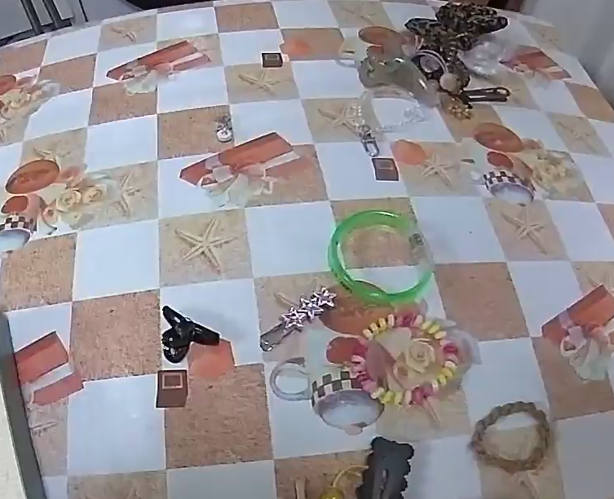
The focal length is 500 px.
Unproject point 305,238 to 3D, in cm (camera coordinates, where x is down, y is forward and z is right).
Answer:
(-0.8, 37.8, -0.1)

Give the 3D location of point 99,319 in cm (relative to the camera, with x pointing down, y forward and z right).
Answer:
(4.5, 33.0, -14.5)

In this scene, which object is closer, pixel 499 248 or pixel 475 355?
pixel 475 355

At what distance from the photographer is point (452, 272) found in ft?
1.22

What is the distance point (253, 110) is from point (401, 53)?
16.5cm

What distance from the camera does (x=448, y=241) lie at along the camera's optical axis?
38.8 centimetres

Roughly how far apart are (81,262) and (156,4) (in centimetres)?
91.0

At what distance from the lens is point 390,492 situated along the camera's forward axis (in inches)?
10.66

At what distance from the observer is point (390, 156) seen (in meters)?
0.43

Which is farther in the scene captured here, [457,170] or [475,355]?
[457,170]

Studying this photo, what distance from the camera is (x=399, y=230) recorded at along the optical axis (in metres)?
0.39

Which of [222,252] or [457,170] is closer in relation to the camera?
[222,252]

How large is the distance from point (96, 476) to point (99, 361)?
3.13 inches

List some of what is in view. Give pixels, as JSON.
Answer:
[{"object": "colourful bead bracelet", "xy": [408, 355]}, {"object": "green bangle", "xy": [381, 254]}, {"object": "braided ring", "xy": [510, 434]}]

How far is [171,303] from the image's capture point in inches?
13.40

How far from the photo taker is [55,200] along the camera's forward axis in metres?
0.39

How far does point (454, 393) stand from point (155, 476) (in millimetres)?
203

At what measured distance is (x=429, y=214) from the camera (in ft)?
1.32
